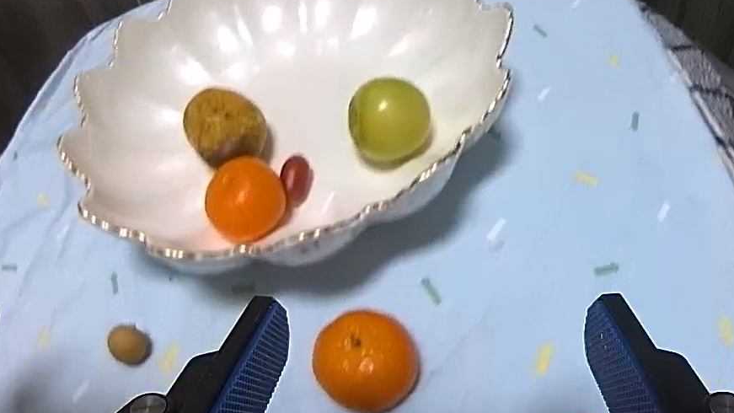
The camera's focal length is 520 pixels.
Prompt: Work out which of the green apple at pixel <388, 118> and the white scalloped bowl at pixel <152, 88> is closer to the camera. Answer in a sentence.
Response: The green apple is closest.

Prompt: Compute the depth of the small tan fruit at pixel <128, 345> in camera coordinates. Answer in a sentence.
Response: The depth is 22.4 cm.

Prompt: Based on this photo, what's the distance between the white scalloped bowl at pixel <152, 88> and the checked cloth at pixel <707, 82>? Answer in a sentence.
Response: They're about 40.7 cm apart.

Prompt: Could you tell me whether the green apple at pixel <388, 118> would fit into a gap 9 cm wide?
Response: yes

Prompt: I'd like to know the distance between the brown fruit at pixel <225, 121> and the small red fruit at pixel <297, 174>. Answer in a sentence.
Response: The distance is about 5.4 cm.

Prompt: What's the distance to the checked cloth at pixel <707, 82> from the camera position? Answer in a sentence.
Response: That's 34.3 cm.

